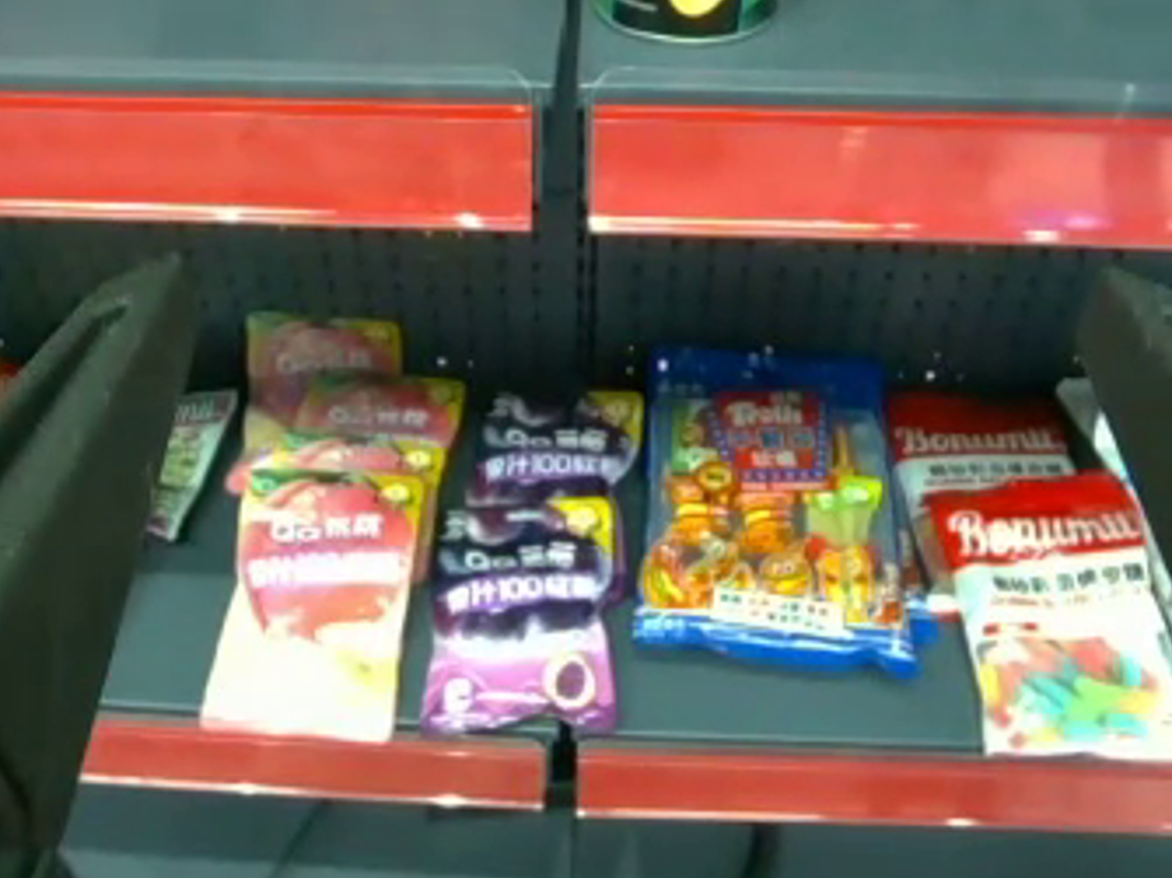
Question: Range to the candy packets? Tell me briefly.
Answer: From where the picture was taken, the candy packets is about 715 millimetres away.

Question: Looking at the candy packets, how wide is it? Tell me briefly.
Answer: A grasp on the candy packets requires a jaw opening of about 99 millimetres.

